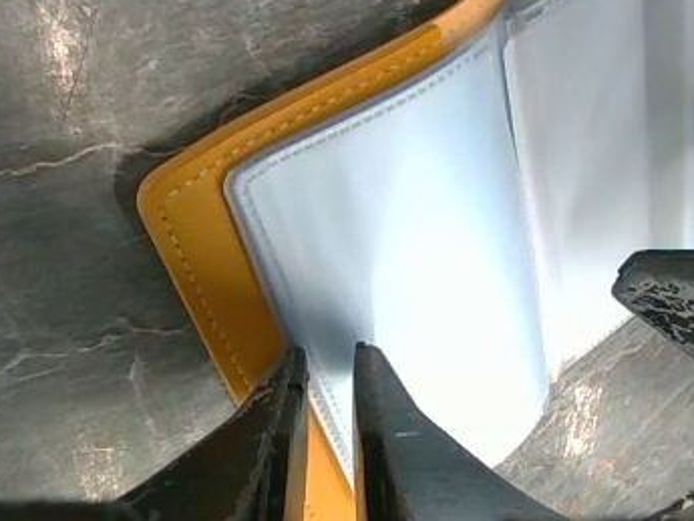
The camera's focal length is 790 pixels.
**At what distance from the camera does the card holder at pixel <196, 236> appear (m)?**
0.126 meters

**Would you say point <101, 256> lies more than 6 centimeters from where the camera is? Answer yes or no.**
yes

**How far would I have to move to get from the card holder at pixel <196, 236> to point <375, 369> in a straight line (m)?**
0.037 meters

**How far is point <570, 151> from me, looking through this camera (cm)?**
16.5 centimeters

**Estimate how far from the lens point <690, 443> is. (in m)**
0.285 meters

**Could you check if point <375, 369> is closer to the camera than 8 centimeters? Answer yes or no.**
no

